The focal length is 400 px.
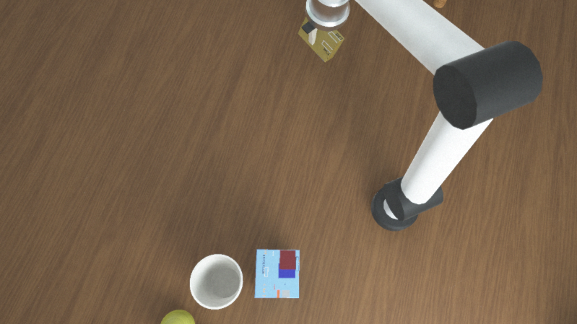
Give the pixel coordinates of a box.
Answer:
(277, 273)

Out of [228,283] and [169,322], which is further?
[228,283]

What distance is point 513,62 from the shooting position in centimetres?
38.2

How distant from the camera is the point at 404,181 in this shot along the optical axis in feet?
2.154

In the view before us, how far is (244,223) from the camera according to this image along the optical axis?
826 mm

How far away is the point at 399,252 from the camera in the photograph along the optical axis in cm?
81.0

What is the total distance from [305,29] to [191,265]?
51.1cm

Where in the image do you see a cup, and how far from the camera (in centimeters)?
(216,281), 78.6 centimeters

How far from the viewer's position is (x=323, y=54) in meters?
0.858

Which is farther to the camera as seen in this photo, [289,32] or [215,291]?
[289,32]

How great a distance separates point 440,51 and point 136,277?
2.232ft

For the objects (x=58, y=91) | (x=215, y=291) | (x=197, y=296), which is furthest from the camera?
(x=58, y=91)

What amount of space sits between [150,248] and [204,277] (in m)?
0.141

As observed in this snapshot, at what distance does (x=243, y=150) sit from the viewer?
874 mm

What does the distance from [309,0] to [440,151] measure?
1.319 feet

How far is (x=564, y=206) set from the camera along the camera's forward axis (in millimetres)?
843

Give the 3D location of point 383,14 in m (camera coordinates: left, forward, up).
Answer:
(-0.121, 0.503, 0.189)

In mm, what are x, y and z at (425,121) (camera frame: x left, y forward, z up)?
(-312, 900, 92)

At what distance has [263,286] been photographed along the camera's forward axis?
60.6 cm
